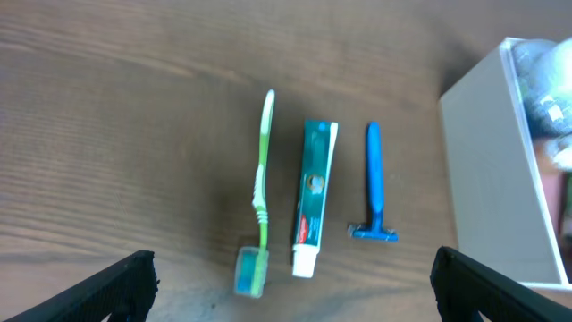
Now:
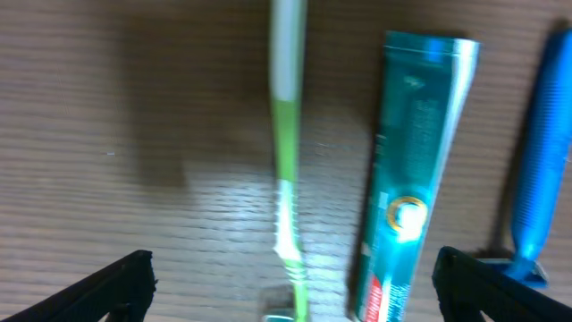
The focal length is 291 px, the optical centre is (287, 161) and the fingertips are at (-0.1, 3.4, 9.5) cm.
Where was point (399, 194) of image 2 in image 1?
[312, 173]
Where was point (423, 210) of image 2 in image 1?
[322, 180]
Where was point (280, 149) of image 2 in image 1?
[260, 151]
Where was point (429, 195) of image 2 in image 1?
[325, 175]
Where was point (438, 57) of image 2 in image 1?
[324, 126]
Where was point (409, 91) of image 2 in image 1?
[314, 137]
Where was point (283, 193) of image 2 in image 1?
[260, 169]
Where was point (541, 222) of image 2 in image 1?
[378, 193]
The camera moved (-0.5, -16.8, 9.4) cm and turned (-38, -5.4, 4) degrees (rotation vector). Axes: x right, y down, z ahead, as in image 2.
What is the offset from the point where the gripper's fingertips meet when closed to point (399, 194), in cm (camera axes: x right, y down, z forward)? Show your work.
Match in image 1: (312, 173)
Lens distortion: small
Without the rotation = (312, 173) rotated by (38, 5.4, -4) degrees = (343, -53)
Disparity in y = -53 − 194 = -247 px
Pixels from centre = -53 − 161 = -214 px
Depth = (focal length × move down − pixels from centre × move ahead) / disparity = (291 × (-16.8) − (-214) × 9.4) / (-247) = (-4888.8 − (-2011.6)) / (-247) = -2877.2 / (-247) = 11.6 cm
Right of the camera = (x − centre x) × depth / focal length = (399 − 287) × 11.6 / 291 = 4.5 cm
Down from the camera = (y − centre y) × depth / focal length = (194 − 161) × 11.6 / 291 = 1.3 cm
Offset = (right, down, depth) − fingertips = (4.5, 1.3, 11.6) − (-0.1, 3.4, 9.5) = (4.6, -2.1, 2.1) cm
Is that point where the fingertips would close? no
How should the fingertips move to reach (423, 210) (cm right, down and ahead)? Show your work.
Match in image 1: (322, 180)
Lens distortion: small
Without the rotation = (322, 180) rotated by (38, 5.4, -4) degrees = (355, -44)
Disparity in y = -44 − 210 = -254 px
Pixels from centre = -44 − 161 = -205 px
Depth = (focal length × move down − pixels from centre × move ahead) / disparity = (291 × (-16.8) − (-205) × 9.4) / (-254) = (-4888.8 − (-1927)) / (-254) = -2961.8 / (-254) = 11.7 cm
Right of the camera = (x − centre x) × depth / focal length = (423 − 287) × 11.7 / 291 = 5.5 cm
Down from the camera = (y − centre y) × depth / focal length = (210 − 161) × 11.7 / 291 = 2.0 cm
Offset = (right, down, depth) − fingertips = (5.5, 2.0, 11.7) − (-0.1, 3.4, 9.5) = (5.6, -1.4, 2.2) cm
Is that point where the fingertips would close? no
